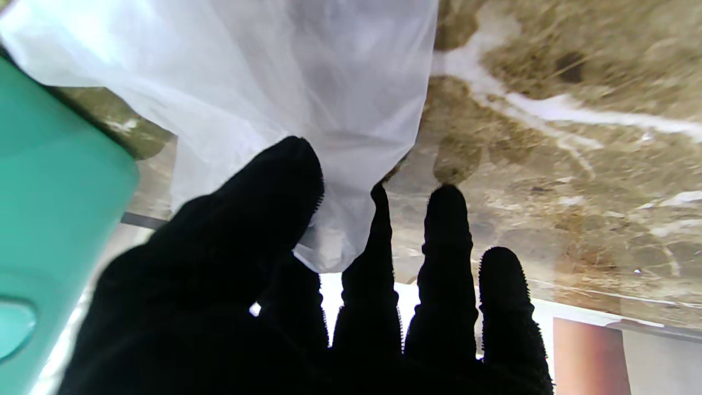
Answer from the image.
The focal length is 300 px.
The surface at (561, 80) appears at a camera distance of 8.2 cm.
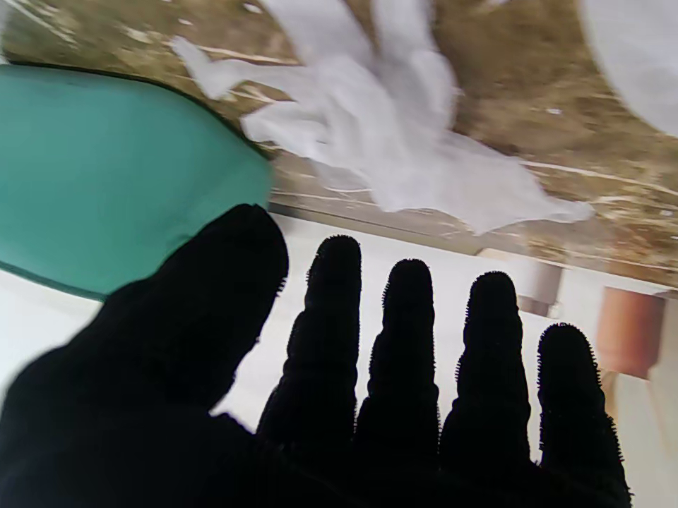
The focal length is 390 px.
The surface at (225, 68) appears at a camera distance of 22.9 cm.
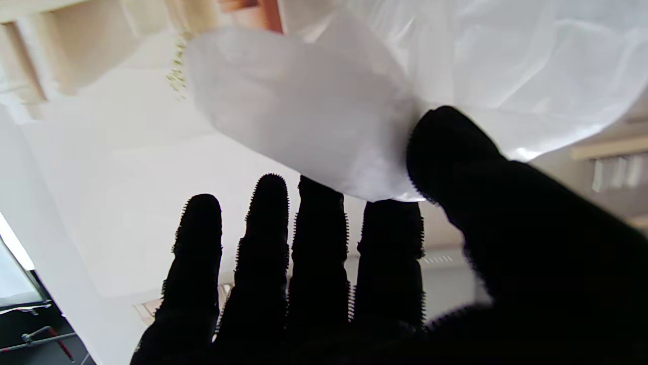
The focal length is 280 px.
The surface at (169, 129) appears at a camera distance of 56.0 cm.
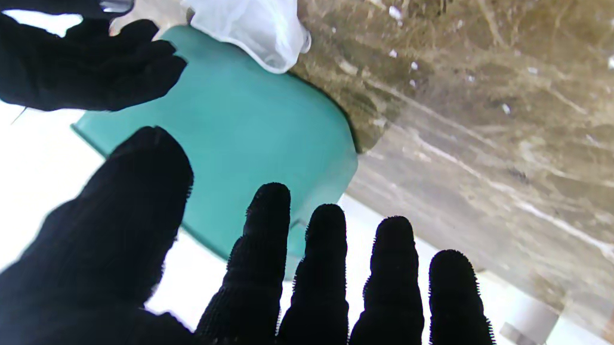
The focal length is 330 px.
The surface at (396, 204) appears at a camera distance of 44.2 cm.
